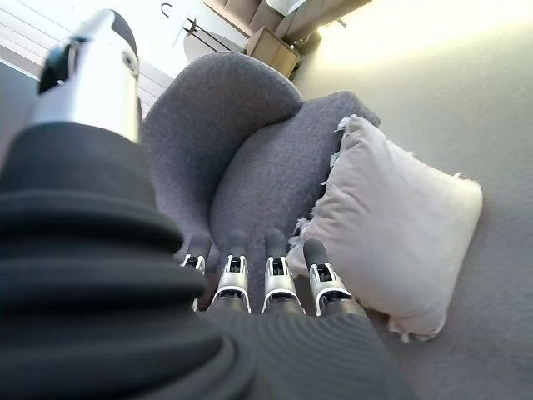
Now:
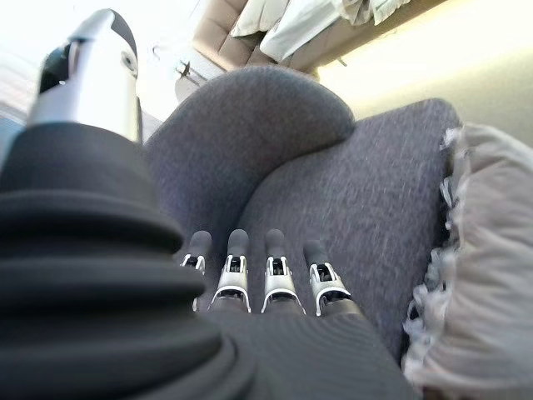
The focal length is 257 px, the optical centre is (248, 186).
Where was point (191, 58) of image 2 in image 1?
[198, 14]
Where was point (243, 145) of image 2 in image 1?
[225, 113]
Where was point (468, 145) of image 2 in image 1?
[349, 130]
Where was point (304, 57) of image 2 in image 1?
[306, 15]
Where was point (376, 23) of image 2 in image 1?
out of view
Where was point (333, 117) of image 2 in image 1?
[283, 99]
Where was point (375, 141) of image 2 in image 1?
[305, 121]
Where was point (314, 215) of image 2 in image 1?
[261, 172]
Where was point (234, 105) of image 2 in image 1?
[215, 82]
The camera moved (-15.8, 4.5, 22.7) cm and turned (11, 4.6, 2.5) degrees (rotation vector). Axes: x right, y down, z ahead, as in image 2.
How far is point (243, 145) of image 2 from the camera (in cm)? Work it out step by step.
In image 1: (225, 113)
Lens distortion: small
Corrected for the turn = (225, 113) rotated by (-11, -4.6, -2.5) degrees = (203, 165)
Parallax in x = 203 - 243 = -40 px
Pixels from centre = 203 - 248 = -45 px
Depth = (focal length × move right - pixels from centre × move ahead) / parallax = (257 × (-15.8) - (-45) × 22.7) / (-40) = (-4060.6 - (-1021.5)) / (-40) = -3039.1 / (-40) = 76.0 cm
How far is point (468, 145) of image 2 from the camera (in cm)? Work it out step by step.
In image 1: (349, 130)
Lens distortion: too large to triangulate
Estimated depth ≈ 40.8 cm
